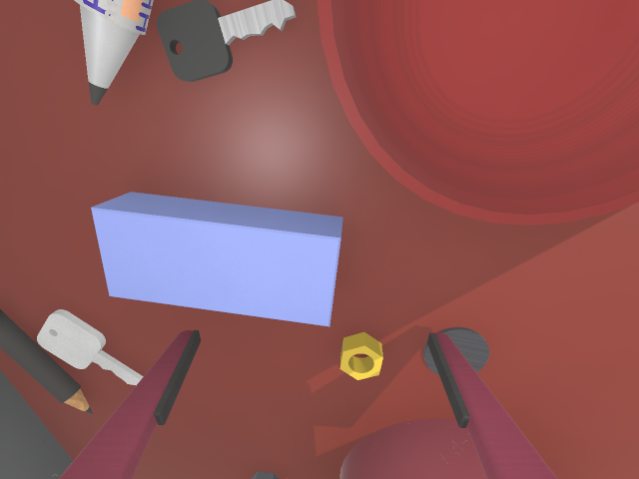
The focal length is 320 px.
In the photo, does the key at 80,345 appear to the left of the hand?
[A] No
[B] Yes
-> B
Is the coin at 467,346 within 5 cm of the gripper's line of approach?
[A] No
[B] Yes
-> A
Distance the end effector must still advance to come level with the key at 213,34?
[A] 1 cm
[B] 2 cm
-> B
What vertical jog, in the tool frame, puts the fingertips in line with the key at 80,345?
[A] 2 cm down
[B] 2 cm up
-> A
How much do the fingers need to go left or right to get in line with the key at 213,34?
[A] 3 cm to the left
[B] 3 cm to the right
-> A
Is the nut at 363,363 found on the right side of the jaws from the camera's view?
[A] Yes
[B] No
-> A
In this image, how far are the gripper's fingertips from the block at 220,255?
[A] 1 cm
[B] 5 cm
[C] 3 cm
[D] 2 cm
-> B
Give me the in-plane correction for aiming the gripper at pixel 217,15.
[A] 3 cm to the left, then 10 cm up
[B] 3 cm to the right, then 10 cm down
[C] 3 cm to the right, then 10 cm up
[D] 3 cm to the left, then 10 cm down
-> A
